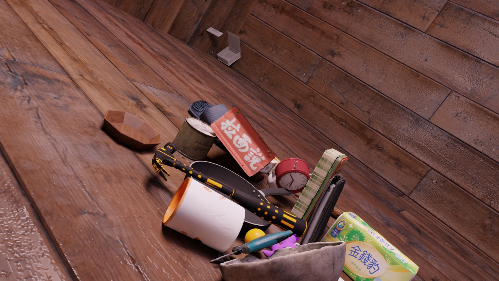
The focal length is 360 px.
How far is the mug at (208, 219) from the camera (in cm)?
57.0
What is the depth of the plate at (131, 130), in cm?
76.4
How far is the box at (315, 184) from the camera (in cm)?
86.4
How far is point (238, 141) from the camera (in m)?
0.914
